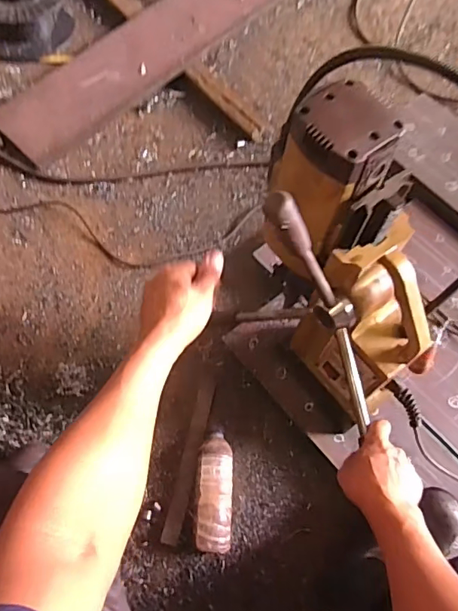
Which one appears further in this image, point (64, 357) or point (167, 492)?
point (64, 357)

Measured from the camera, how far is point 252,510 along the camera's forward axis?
2.874 feet

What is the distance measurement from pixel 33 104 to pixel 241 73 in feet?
1.817

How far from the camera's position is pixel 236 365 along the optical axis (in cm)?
98.7

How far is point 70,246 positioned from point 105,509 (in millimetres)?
879

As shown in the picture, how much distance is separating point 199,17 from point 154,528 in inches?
51.63

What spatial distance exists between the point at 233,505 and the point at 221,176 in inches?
30.79

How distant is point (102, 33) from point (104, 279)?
772 mm

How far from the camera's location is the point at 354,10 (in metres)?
1.584

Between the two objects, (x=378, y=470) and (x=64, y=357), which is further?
(x=64, y=357)

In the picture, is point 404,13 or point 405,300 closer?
point 405,300

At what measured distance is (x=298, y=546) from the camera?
33.42 inches

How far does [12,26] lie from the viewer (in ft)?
4.669

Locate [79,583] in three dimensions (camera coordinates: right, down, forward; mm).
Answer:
(-96, 179, 289)

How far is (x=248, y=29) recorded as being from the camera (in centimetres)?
150.3

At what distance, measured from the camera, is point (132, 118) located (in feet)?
4.379

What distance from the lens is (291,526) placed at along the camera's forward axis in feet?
2.842

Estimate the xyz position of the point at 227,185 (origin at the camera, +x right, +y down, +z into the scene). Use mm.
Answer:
(-8, -282, 1247)

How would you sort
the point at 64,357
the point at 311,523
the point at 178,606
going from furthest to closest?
the point at 64,357 > the point at 311,523 > the point at 178,606

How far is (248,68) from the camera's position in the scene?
4.710 feet

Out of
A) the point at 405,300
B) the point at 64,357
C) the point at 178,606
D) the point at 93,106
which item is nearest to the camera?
the point at 405,300

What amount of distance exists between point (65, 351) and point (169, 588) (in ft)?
1.664

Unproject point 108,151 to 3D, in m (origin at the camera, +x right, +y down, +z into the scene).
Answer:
(-0.303, -0.375, 1.282)
